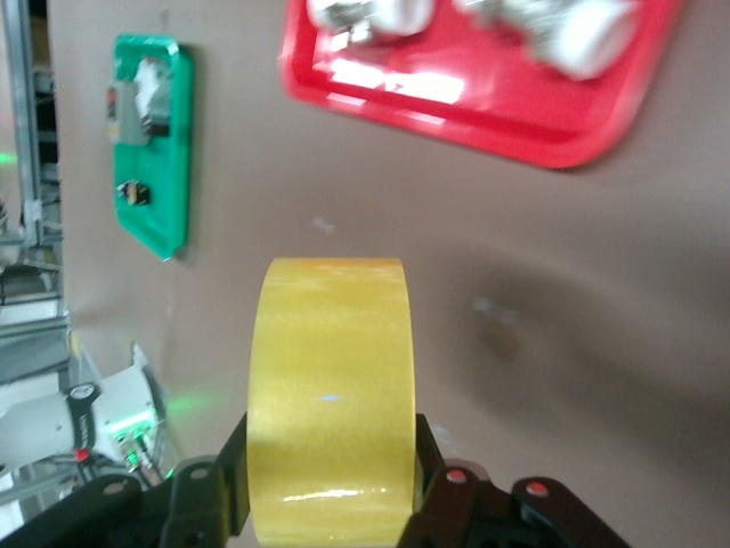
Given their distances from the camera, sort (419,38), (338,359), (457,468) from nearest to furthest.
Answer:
(457,468)
(338,359)
(419,38)

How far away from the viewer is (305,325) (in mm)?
157

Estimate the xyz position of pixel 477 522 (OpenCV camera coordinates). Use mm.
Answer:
(24, 55, 98)

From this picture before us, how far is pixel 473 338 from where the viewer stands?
36.0 centimetres

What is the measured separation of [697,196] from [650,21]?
0.320 ft

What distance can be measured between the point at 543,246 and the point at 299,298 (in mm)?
210

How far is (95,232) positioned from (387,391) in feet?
3.847

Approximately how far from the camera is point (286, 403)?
5.60 inches

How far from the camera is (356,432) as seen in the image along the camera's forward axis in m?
0.140

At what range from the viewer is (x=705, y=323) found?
0.820ft

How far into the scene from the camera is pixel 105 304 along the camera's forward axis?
43.19 inches

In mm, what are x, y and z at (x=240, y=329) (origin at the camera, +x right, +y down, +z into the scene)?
(-182, 76, 628)

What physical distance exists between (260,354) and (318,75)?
14.51 inches

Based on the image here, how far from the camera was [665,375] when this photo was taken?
0.876ft

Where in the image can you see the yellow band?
[331, 394]

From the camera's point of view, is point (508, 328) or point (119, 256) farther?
point (119, 256)

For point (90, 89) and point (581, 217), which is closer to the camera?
point (581, 217)

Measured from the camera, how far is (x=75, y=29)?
0.998 metres
